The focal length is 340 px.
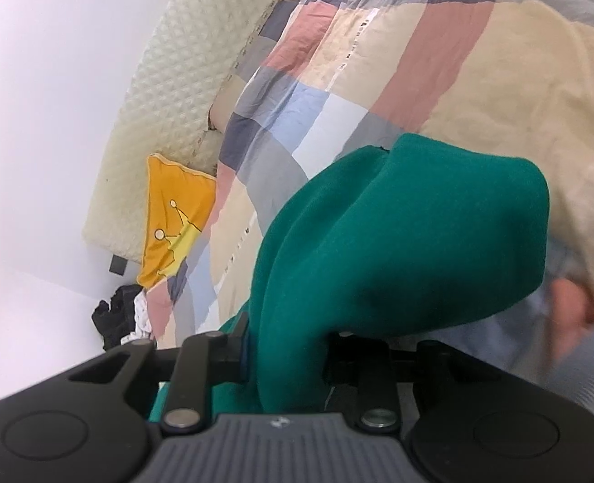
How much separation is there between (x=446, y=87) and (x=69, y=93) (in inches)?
55.71

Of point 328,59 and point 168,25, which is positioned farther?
point 168,25

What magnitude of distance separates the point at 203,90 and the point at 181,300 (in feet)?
2.559

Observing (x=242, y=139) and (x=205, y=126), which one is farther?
(x=205, y=126)

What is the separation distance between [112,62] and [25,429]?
1.443 metres

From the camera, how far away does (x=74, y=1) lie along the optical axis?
859mm

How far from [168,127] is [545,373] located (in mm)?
1350

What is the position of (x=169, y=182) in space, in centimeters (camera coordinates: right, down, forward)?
(-48.9, -22.5, 121.4)

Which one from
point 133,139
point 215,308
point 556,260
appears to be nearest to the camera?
point 556,260

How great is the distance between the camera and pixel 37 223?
1356 millimetres

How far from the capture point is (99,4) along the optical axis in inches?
35.66

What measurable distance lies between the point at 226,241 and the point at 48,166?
107.0cm

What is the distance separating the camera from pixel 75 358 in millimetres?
1344

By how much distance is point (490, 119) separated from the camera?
0.954 ft

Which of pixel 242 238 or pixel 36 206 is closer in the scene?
pixel 242 238

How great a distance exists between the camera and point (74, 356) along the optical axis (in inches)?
53.10

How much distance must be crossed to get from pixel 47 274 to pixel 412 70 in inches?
77.92

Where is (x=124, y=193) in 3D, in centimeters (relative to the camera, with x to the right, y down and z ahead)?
(-75.0, -21.1, 132.3)

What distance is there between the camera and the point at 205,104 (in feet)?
3.882

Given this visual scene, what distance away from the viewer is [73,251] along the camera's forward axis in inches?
59.23

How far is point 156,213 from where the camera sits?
127.5 centimetres

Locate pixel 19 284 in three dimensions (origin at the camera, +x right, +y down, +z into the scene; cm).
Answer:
(-155.3, 24.6, 140.2)

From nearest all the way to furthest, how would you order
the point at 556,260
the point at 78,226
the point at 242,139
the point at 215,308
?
the point at 556,260, the point at 215,308, the point at 242,139, the point at 78,226
